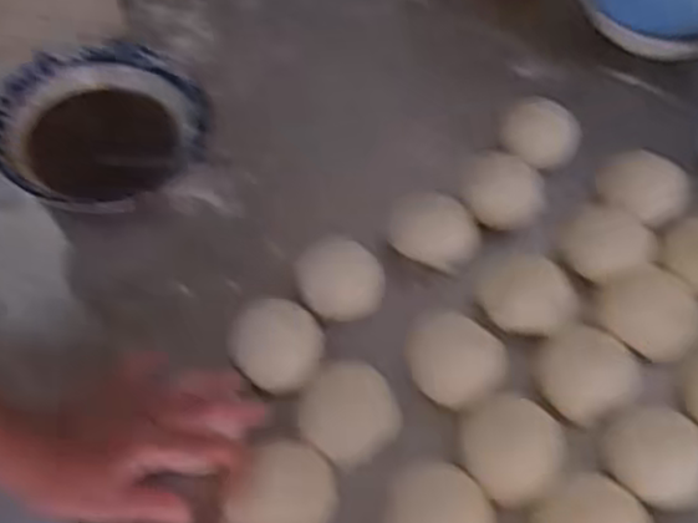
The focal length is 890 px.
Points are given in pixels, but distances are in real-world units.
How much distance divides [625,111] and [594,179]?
150 millimetres

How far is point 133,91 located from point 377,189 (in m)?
0.225

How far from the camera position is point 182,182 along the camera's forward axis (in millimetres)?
733

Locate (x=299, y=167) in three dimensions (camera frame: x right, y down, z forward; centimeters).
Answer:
(-4.2, -7.9, 74.3)

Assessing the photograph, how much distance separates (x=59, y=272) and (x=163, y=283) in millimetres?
82

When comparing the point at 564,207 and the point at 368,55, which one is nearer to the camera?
the point at 564,207

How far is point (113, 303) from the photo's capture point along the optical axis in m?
0.673

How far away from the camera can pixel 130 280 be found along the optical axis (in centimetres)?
68.4

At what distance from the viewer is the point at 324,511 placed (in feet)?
1.914

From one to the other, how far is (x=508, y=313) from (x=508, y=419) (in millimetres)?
98

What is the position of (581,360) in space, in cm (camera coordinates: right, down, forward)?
(17.1, 7.3, 66.4)

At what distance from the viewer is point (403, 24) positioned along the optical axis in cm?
90.1

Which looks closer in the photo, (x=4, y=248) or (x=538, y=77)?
(x=4, y=248)

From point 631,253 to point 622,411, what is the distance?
0.505ft

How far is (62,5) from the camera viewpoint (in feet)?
2.621

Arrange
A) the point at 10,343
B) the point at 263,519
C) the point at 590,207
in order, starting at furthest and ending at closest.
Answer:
1. the point at 590,207
2. the point at 10,343
3. the point at 263,519

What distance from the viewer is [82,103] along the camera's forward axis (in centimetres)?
73.8

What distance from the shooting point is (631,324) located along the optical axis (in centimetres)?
68.7

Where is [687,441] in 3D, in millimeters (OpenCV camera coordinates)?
(229, 122, 613)

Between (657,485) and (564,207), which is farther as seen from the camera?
(564,207)

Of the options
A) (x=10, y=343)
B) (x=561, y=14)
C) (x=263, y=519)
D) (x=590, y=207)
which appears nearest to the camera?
(x=263, y=519)

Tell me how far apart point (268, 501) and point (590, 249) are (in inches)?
13.23

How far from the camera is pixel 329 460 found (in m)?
0.611
